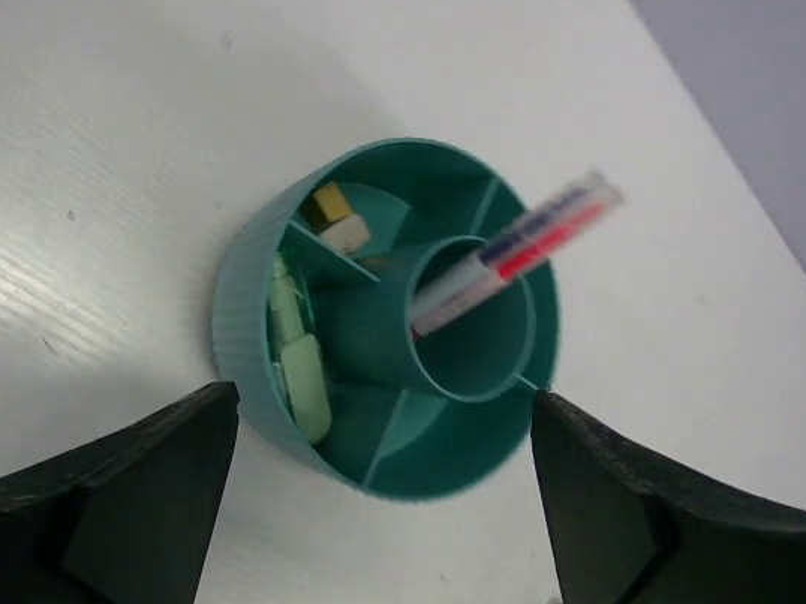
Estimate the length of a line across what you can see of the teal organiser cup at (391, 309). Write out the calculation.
Physical size ≈ 14.5 cm
Opposite edges: (319, 469), (463, 151)
Size in pixels = sqrt((463 - 319)^2 + (469 - 151)^2) = 349 px
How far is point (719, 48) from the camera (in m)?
0.468
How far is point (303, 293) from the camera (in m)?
0.243
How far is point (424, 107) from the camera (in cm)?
35.9
